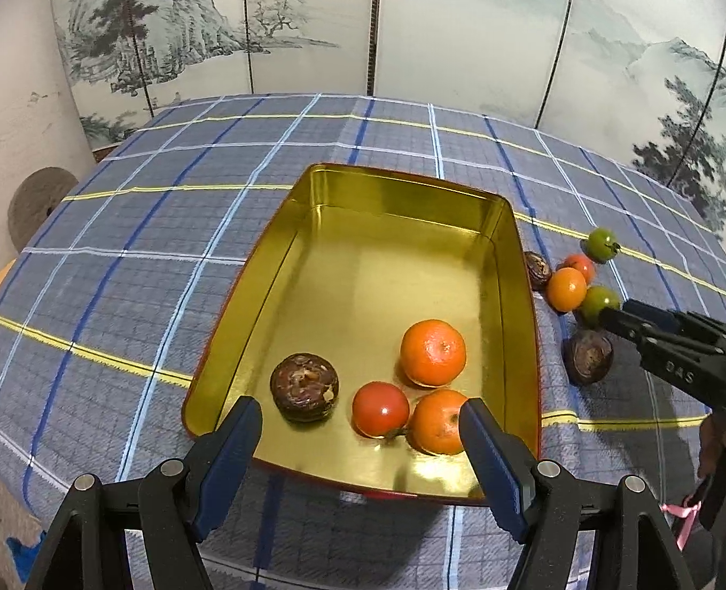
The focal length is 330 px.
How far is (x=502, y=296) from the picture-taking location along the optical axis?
24.5 cm

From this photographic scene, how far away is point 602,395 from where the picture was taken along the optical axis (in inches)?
7.79

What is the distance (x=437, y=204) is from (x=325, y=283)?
0.406 feet

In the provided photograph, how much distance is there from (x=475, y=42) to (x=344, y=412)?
0.923 m

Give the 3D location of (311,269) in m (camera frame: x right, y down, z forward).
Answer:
(-0.040, -0.021, 0.257)

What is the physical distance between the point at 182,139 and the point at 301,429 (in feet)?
1.569

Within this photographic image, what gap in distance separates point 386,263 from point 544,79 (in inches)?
34.00

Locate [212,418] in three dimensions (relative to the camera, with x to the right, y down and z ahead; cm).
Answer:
(-8.7, 7.0, 16.5)

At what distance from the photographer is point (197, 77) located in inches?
36.79

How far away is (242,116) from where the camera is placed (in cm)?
46.9

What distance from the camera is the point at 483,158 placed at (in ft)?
1.321

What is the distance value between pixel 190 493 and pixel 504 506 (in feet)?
0.261

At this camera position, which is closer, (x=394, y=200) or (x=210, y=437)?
(x=210, y=437)

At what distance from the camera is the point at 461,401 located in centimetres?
16.7

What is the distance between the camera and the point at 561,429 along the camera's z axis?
0.170 meters

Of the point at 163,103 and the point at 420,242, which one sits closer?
the point at 420,242

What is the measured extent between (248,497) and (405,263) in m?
0.206

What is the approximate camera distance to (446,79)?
0.747 m

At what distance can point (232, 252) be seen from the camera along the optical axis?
0.268 metres

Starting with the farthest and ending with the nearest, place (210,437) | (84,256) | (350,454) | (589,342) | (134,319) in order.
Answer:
(84,256)
(134,319)
(589,342)
(350,454)
(210,437)

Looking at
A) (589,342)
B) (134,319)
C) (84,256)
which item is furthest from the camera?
(84,256)

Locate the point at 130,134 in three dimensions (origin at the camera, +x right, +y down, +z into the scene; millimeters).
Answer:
(-1074, -769, 1108)

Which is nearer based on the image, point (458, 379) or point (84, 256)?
point (458, 379)
